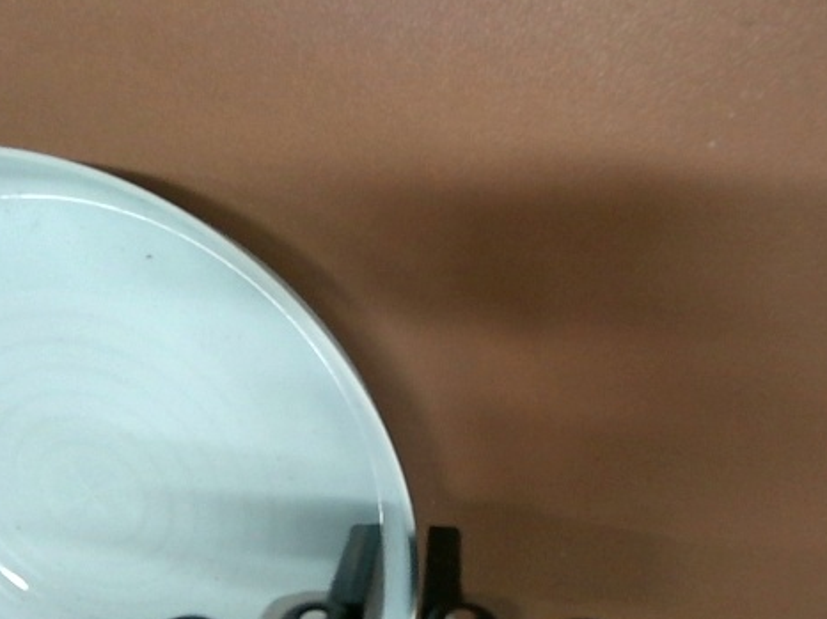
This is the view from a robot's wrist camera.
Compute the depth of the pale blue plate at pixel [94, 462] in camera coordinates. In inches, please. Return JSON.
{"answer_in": 7.1}

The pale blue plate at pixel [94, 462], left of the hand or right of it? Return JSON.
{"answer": "left"}

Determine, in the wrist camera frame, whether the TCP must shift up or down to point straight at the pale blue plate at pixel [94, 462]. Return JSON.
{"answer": "up"}

